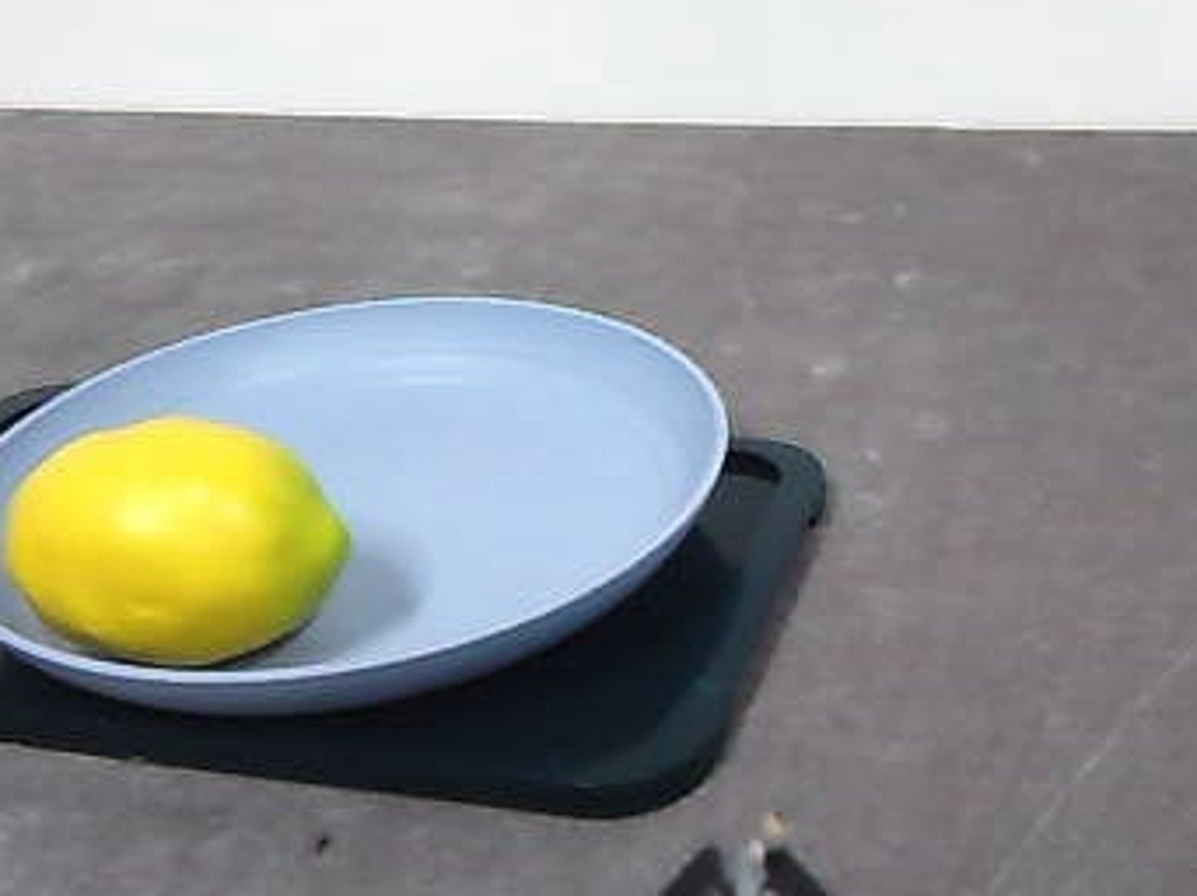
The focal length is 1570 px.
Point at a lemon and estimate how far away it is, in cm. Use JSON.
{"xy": [166, 537], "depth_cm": 34.1}
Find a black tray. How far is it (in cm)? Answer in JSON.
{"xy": [610, 726], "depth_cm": 35.2}
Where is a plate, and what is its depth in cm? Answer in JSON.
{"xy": [516, 456], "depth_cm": 44.6}
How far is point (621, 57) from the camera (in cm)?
75.5
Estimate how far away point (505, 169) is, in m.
0.713
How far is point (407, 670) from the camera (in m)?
0.338
